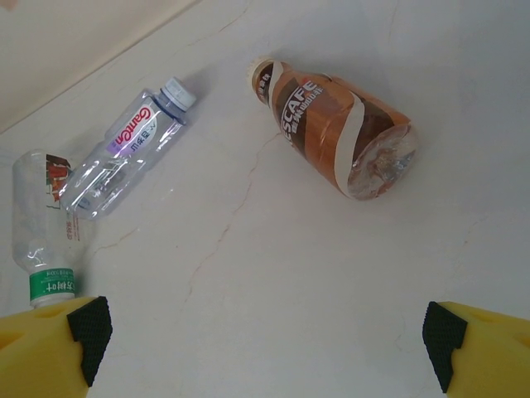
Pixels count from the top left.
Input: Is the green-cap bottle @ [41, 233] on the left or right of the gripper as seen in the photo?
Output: That's left.
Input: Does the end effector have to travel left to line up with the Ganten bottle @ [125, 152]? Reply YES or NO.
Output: YES
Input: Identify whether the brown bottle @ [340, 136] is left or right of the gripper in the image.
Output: Easy: right.
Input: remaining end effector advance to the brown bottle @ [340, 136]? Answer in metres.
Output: About 0.115 m, forward only.
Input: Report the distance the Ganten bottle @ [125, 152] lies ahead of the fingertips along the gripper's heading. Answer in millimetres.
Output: Estimated 239 mm.
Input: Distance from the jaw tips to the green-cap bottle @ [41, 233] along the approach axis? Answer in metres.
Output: Close to 0.224 m.
